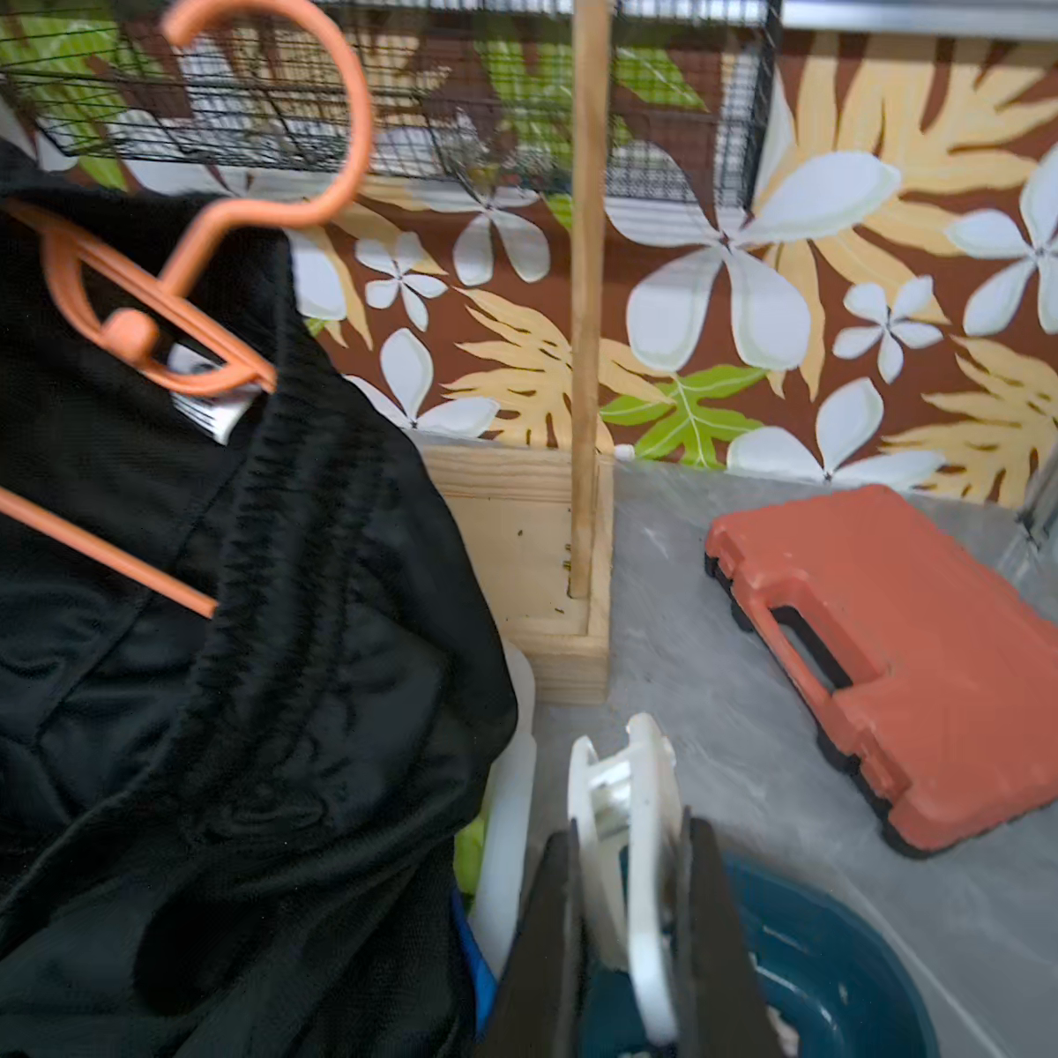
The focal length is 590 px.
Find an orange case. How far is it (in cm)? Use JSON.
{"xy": [979, 718], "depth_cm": 36.4}
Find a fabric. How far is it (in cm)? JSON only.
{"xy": [167, 787], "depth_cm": 17.6}
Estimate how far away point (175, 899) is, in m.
0.166
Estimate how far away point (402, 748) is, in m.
0.209
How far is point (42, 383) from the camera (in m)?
0.214
